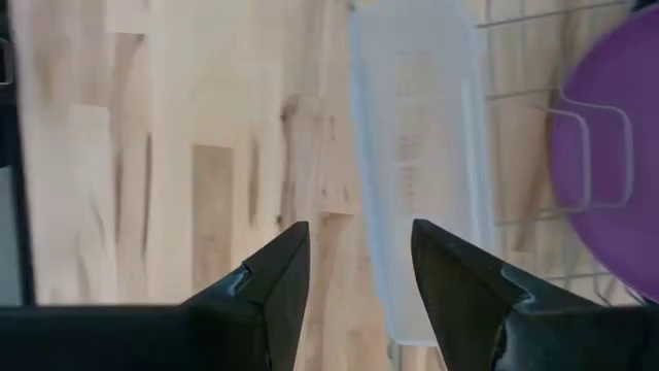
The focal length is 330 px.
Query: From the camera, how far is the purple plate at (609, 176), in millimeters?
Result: 268
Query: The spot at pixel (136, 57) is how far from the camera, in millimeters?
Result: 332
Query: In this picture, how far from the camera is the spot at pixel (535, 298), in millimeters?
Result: 60
